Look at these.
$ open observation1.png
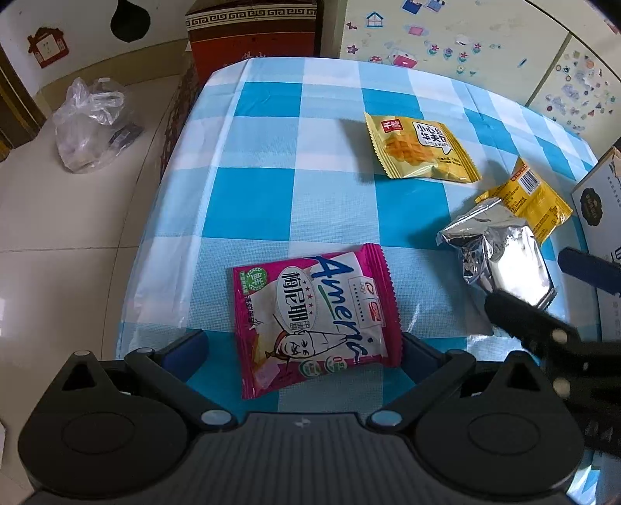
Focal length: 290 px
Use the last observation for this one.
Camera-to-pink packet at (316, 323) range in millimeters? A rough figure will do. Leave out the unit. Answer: 138
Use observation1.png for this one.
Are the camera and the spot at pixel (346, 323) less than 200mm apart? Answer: yep
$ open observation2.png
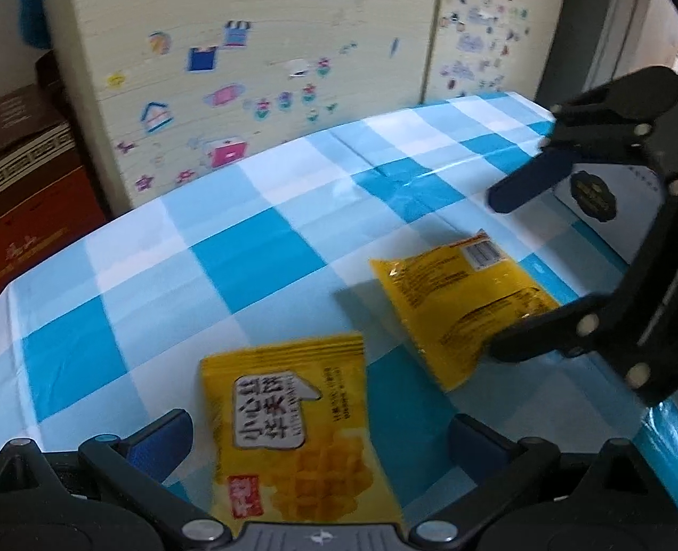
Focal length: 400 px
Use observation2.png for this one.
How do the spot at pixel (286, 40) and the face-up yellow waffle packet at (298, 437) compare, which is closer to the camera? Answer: face-up yellow waffle packet at (298, 437)
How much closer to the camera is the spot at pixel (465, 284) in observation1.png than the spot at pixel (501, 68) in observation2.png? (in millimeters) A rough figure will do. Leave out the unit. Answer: 218
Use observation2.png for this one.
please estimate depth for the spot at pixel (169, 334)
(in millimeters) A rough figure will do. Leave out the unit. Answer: 168
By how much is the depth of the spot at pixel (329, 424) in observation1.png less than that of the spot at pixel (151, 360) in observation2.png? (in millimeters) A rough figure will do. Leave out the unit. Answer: 98
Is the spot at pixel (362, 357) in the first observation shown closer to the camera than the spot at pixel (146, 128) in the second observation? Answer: yep
